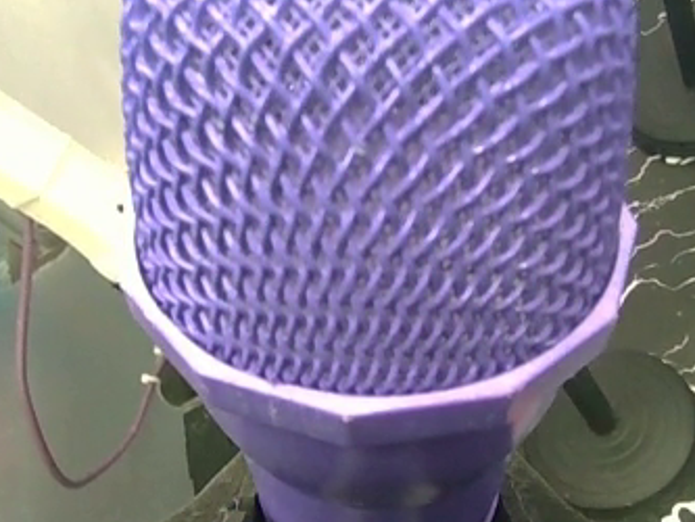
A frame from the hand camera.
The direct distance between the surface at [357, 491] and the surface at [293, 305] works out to 2.5 centimetres.
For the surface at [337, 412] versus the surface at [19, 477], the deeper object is the surface at [19, 477].
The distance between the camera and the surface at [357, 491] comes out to 8.2 centimetres.
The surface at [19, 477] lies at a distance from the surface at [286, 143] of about 79.2 centimetres.
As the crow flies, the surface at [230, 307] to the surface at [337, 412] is 1.3 centimetres.
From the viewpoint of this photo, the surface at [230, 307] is 7.1 centimetres away.
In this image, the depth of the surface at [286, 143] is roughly 6.2 centimetres.
